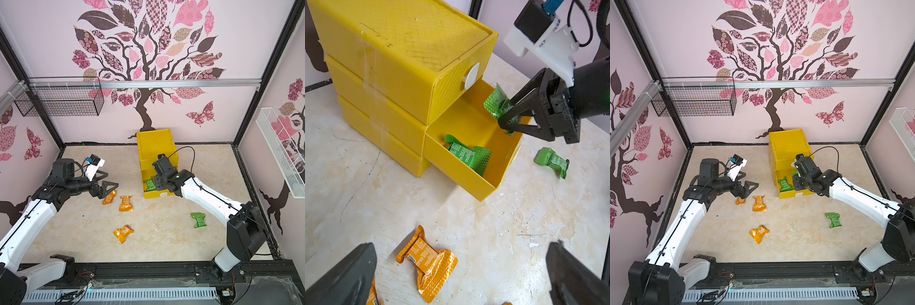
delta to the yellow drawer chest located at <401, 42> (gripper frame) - left by 67 millimetres / up by 95 millimetres / forward by 196 millimetres
